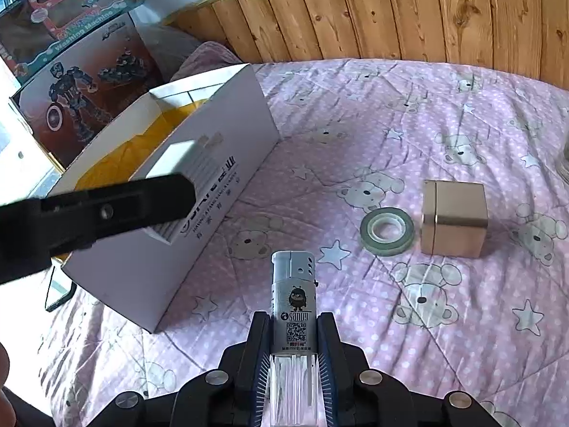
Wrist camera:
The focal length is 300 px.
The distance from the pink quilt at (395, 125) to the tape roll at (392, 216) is 161mm.
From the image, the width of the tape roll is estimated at 48mm.
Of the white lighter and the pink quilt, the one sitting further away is the pink quilt.
